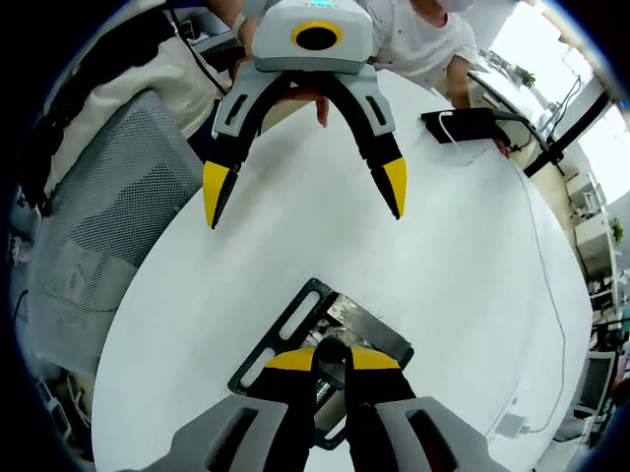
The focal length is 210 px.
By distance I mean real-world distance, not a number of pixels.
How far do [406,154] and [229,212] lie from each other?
0.841ft

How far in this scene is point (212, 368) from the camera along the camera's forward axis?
172 mm

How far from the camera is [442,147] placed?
0.953 feet

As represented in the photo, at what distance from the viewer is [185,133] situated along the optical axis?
0.203 metres

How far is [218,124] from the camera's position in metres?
0.117

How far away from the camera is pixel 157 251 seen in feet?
0.660

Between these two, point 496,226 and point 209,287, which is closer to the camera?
point 209,287

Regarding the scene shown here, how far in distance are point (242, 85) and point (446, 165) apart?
307 millimetres

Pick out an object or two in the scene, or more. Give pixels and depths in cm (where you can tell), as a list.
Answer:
- black vise (285, 329): 19.2 cm
- dark round rubber stopper (331, 346): 11.9 cm
- mesh chair (108, 226)

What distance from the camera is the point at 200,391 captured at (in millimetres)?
161

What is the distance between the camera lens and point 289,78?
0.123 m

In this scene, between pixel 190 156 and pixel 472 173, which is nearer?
pixel 190 156

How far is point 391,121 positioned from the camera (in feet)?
0.442

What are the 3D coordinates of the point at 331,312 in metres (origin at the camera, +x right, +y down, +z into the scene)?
(0.005, 0.050, 0.159)

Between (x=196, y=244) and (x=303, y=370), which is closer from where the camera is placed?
(x=303, y=370)

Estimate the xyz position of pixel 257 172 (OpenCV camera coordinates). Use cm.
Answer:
(-8.6, -9.6, 24.1)

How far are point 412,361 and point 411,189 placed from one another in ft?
0.703

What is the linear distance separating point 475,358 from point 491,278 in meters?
0.115
